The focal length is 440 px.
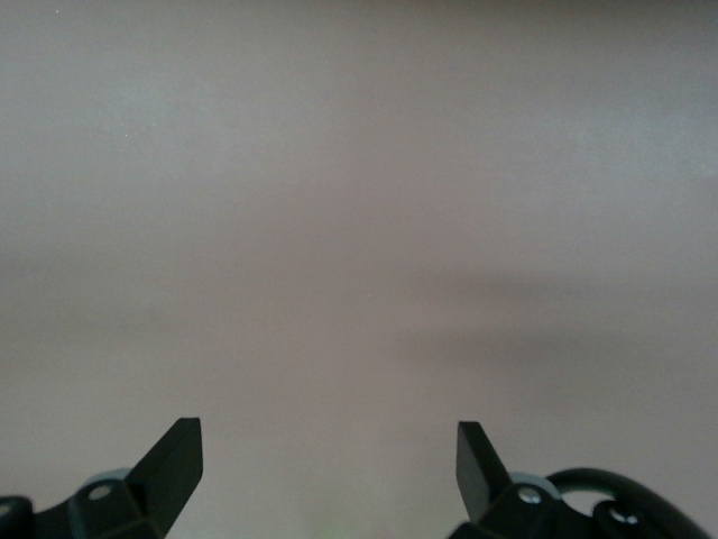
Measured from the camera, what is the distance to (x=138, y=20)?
0.531 meters

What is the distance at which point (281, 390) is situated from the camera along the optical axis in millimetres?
635

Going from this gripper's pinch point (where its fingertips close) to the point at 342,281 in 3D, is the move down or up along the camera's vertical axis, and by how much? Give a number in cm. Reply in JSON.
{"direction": "up", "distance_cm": 4.6}

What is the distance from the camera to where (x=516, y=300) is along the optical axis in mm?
611

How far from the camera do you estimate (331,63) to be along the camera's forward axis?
54.4cm

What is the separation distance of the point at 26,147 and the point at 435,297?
577mm

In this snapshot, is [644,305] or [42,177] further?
[644,305]

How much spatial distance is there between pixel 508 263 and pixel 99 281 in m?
0.568

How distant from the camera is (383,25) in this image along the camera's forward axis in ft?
1.756

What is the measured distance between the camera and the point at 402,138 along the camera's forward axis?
0.564 metres

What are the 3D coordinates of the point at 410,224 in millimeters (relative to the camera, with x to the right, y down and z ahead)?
(65, -64, 586)

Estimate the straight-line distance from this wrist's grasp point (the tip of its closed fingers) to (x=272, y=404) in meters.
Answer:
0.510

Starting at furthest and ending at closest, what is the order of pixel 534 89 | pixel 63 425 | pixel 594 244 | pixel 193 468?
pixel 63 425 > pixel 594 244 > pixel 534 89 > pixel 193 468

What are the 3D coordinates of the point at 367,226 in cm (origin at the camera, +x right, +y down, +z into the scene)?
(0.7, -6.1, 58.6)

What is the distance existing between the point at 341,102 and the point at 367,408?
429 millimetres

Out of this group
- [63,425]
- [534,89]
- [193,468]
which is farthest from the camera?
[63,425]

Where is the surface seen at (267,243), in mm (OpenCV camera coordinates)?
(-128, -38, 589)

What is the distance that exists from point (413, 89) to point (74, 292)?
53.7cm

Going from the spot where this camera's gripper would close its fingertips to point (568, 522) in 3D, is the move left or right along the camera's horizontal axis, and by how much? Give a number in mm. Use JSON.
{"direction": "right", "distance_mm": 59}

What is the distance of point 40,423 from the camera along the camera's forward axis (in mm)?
642

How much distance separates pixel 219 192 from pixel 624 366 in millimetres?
629

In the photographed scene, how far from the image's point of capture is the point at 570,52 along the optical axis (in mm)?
544

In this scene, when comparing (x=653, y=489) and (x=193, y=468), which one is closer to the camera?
(x=193, y=468)

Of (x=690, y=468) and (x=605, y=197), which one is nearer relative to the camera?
(x=605, y=197)

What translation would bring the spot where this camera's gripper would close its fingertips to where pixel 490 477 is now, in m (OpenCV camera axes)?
(0.045, -0.006, -0.051)

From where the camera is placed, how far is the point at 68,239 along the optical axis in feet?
1.922

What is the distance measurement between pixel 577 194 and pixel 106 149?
0.627 meters
